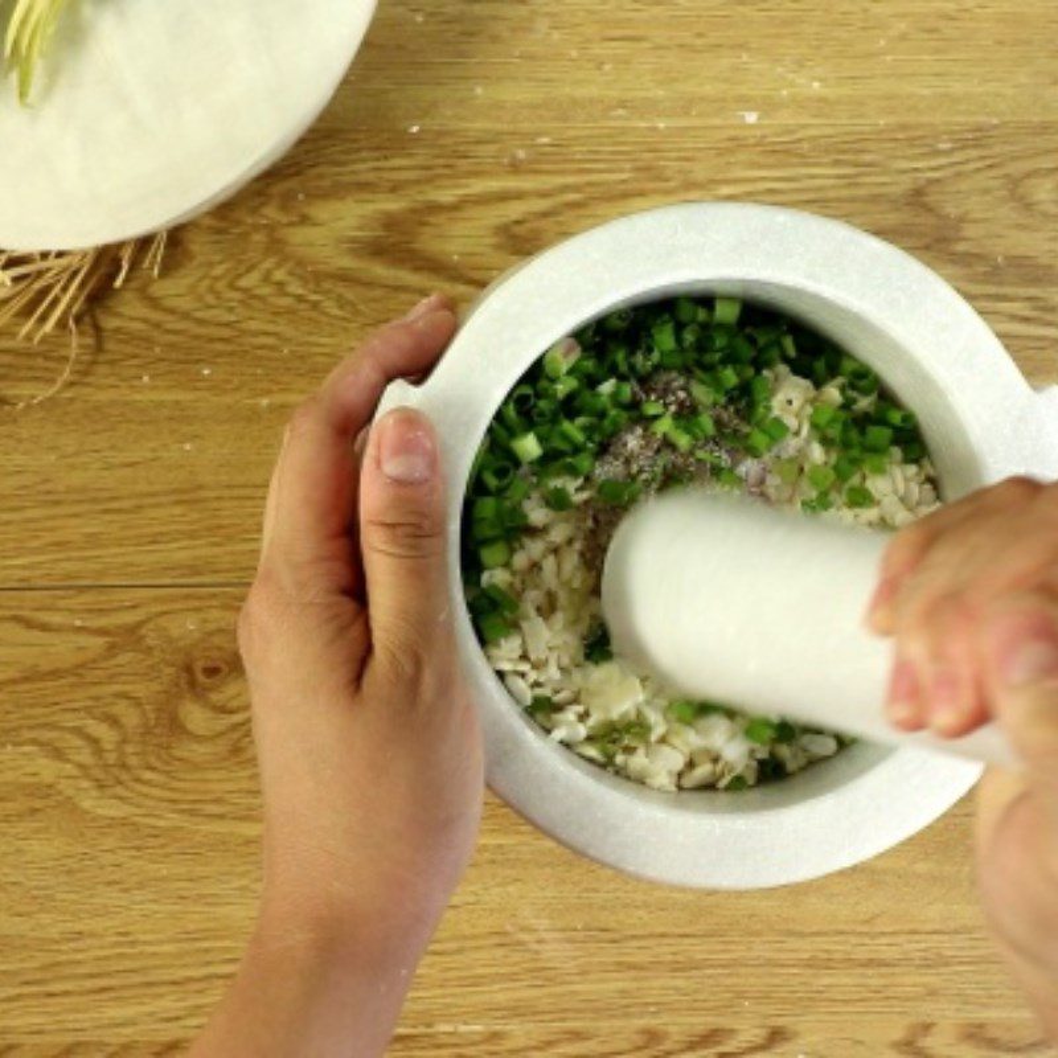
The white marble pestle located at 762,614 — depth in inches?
21 inches
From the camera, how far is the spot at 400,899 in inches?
23 inches
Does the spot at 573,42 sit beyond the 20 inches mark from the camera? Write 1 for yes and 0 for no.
1
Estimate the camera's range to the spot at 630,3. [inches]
27 inches
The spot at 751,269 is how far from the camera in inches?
22 inches
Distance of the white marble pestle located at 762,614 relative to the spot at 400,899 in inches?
5 inches
